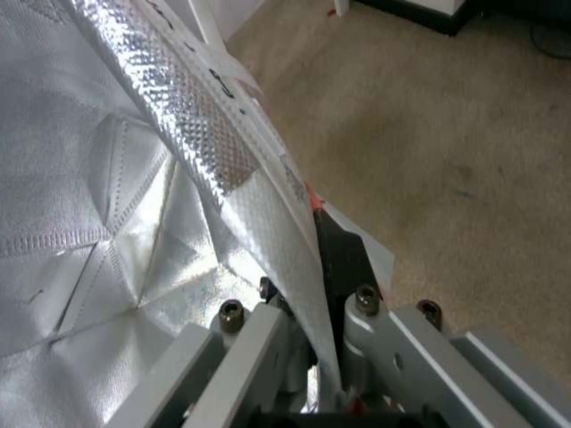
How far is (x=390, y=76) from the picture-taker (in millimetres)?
938

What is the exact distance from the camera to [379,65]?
973 mm

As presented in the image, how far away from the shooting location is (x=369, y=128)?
885 millimetres

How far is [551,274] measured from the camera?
576 mm

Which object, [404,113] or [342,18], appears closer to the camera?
[404,113]

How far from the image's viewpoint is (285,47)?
1.199 meters

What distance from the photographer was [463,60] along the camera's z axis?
0.865 metres

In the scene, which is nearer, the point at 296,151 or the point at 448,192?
the point at 448,192

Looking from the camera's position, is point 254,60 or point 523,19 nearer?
point 523,19

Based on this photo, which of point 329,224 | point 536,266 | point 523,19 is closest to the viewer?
point 329,224

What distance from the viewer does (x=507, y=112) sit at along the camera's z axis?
752mm

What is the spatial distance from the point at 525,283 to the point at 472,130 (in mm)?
330

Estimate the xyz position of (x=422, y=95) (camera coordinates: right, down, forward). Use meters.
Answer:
(0.416, -0.276, 0.867)

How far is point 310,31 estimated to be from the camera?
1.188 m

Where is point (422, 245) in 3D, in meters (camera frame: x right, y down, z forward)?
(0.328, 0.053, 0.686)

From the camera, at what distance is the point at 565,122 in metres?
0.693

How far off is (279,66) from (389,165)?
0.588m

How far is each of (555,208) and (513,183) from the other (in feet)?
0.280

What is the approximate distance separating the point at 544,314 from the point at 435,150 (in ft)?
1.217

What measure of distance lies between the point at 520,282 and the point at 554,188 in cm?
19.9

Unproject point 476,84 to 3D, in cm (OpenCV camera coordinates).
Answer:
(54.9, -28.5, 81.8)

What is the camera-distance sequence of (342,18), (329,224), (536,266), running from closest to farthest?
(329,224)
(536,266)
(342,18)

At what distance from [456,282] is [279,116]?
69.0cm
